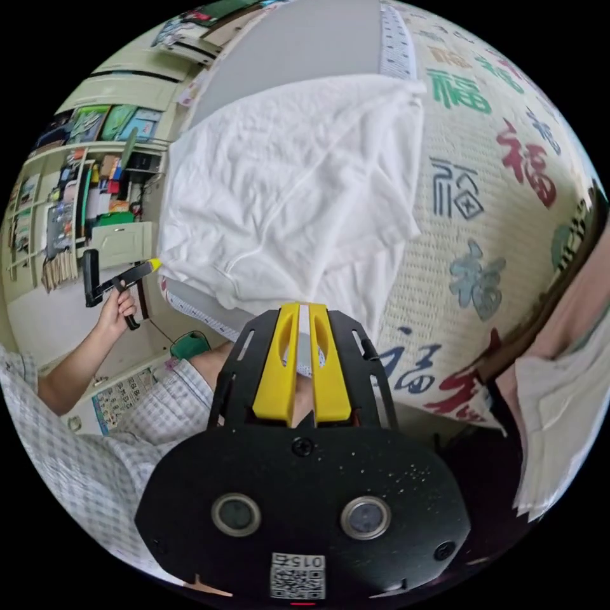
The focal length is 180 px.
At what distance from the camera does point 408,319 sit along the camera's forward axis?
0.22m

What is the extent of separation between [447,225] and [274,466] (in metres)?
0.27

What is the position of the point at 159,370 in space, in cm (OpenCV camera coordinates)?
(-150.4, 59.8, 140.6)

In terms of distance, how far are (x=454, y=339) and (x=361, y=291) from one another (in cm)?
15.2

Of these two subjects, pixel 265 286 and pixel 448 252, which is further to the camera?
pixel 265 286

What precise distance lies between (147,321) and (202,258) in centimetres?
304.5

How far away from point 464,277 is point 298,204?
236mm

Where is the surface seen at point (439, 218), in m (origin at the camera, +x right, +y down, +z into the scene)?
(0.162, -0.114, 0.166)

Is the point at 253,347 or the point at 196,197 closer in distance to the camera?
the point at 253,347

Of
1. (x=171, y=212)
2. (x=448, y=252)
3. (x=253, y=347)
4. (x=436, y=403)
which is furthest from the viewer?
(x=171, y=212)

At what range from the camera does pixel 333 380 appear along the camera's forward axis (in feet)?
0.23

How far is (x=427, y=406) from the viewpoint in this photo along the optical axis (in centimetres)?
25.1

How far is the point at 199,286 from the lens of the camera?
1.152ft

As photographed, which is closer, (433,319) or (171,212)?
(433,319)

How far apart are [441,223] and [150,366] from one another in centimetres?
239.4

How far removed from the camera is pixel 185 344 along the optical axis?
4.606 ft

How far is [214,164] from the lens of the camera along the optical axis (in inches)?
9.57

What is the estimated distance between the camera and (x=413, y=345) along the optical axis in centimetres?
22.8

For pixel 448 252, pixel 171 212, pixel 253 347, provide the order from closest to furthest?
pixel 253 347 → pixel 448 252 → pixel 171 212

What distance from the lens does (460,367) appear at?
0.20 metres

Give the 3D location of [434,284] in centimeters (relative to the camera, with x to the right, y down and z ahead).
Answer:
(16.3, -3.5, 19.5)

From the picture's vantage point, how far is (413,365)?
0.767 ft

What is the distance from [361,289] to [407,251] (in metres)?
0.08
